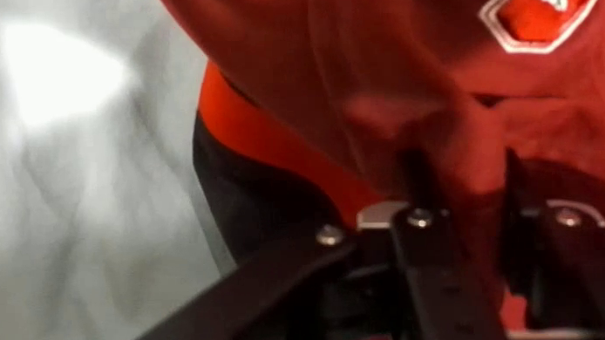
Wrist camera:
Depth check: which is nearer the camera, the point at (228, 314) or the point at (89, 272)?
point at (228, 314)
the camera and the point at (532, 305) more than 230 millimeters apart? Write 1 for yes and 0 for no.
0
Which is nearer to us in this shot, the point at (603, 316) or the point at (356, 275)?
point at (603, 316)
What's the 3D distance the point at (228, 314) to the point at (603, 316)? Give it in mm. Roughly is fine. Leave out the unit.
56
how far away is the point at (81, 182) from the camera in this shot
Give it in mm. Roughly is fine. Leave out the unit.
266
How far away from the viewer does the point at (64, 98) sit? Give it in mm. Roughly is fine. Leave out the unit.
258
